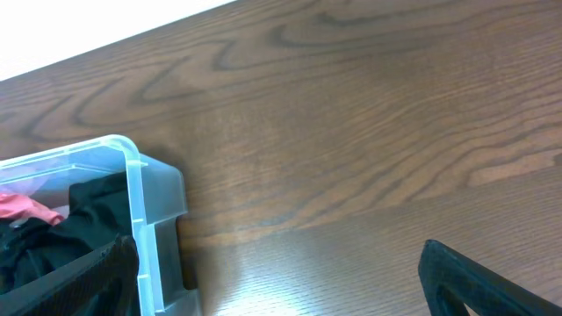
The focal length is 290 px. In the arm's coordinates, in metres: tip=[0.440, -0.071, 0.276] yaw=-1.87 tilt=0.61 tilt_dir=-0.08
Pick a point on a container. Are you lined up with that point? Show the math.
Container: pixel (39, 175)
Going straight down, the gripper lands at: (311, 219)
Offset right in the picture ≈ -0.297 m
Offset up in the picture ≈ 0.050 m
Picture right, in the arm's axes = (cos(yaw), sin(yaw)) = (cos(-1.87), sin(-1.87)) = (-0.295, -0.956)
Picture up, in the arm's axes = (-sin(yaw), cos(yaw)) = (0.956, -0.295)
Move = offset right × picture right + offset up × picture up = -0.297 × (-0.295, -0.956) + 0.050 × (0.956, -0.295) = (0.135, 0.269) m
Goal = tip + move = (0.440, -0.071) + (0.135, 0.269) = (0.575, 0.198) m
Length of the move = √(0.135² + 0.269²) = 0.301 m
Lined up (within 0.02 m)? 0.301 ≥ 0.02, so no
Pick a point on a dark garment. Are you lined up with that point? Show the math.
Dark garment: pixel (41, 246)
Going straight down, the gripper lands at: (311, 219)
Offset right in the picture ≈ -0.353 m
Offset up in the picture ≈ -0.038 m
Picture right, in the arm's axes = (cos(yaw), sin(yaw)) = (cos(-1.87), sin(-1.87)) = (-0.295, -0.956)
Picture up, in the arm's axes = (-sin(yaw), cos(yaw)) = (0.956, -0.295)
Move = offset right × picture right + offset up × picture up = -0.353 × (-0.295, -0.956) + (-0.038) × (0.956, -0.295) = (0.068, 0.349) m
Goal = tip + move = (0.440, -0.071) + (0.068, 0.349) = (0.508, 0.278) m
Length of the move = √(0.068² + 0.349²) = 0.356 m
Lined up (within 0.02 m)? 0.356 ≥ 0.02, so no
